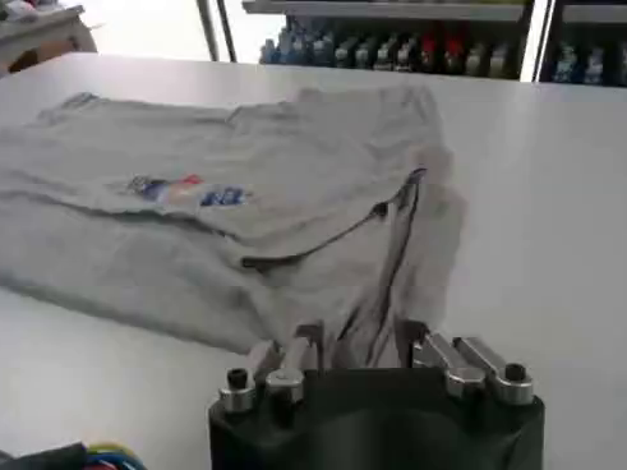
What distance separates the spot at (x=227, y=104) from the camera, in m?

The spot at (x=227, y=104) sits about 0.592 m away.

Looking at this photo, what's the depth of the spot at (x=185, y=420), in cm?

Roughly 24.3 cm.

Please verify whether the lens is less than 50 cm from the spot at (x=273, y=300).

Yes.

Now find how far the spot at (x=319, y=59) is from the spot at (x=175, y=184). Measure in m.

My estimate is 1.148 m.

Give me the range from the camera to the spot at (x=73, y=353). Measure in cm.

It's 29.4 cm away.

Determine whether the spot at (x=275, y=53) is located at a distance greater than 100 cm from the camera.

Yes.

